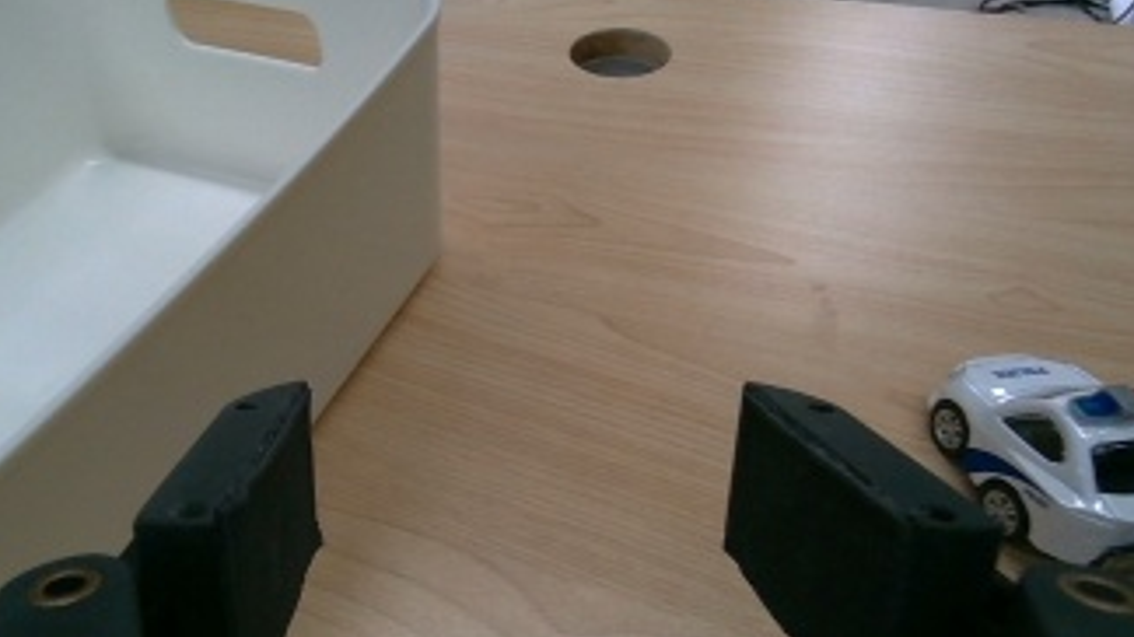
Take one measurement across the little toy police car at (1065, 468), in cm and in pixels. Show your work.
Physical size: about 4.4 cm
Edges: (1043, 546), (1092, 378)
Apparent size = sqrt((1092 - 1043)^2 + (546 - 378)^2) = 175 px
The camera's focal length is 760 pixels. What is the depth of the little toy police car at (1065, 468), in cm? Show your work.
Distance = focal length * physical size / apparent size = 760 * 4.4 / 175 = 19.1 cm
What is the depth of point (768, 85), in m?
0.348
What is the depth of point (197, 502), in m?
0.071
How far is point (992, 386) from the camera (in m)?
0.206
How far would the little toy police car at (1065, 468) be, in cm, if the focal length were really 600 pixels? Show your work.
Distance = focal length * physical size / apparent size = 600 * 4.4 / 175 = 15.1 cm
